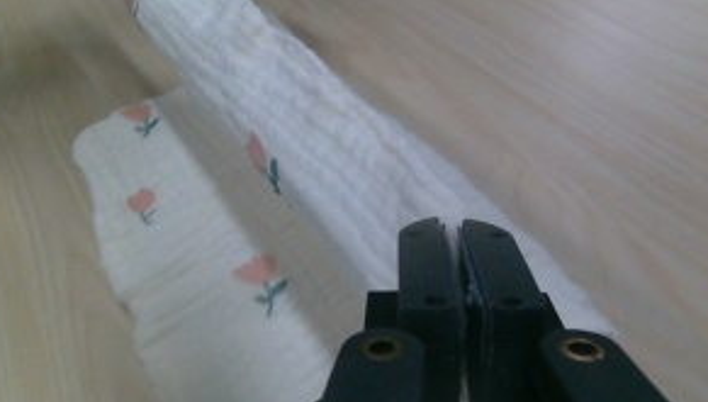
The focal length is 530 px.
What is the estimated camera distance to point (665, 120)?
23.0 centimetres

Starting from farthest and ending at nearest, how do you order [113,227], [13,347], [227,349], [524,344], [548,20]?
[548,20]
[113,227]
[13,347]
[227,349]
[524,344]

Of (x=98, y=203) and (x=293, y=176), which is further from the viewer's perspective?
(x=98, y=203)

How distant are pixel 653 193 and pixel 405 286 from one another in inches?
6.70

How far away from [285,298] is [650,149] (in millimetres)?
168

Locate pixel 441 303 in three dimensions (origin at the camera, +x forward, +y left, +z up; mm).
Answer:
(77, -13, -15)

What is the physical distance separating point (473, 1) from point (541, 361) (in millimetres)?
300

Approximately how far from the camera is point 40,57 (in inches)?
15.47

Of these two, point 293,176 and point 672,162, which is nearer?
point 293,176

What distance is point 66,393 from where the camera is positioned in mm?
207

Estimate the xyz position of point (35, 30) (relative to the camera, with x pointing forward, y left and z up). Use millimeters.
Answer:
(424, 236, 126)

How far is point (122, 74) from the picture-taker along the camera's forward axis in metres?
0.353

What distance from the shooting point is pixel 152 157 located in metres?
0.290

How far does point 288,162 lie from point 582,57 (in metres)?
0.178

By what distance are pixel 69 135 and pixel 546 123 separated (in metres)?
0.264

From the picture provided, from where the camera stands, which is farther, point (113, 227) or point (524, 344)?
point (113, 227)

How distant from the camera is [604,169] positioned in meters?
0.220

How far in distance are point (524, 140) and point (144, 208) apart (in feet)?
0.603

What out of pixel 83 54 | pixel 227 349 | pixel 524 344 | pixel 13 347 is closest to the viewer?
pixel 524 344

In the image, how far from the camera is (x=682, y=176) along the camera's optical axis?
0.208 metres

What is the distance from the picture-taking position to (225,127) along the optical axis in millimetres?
294

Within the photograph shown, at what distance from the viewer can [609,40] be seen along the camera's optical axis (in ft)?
0.901

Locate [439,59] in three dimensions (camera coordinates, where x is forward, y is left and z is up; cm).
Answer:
(29.4, -4.8, 7.8)
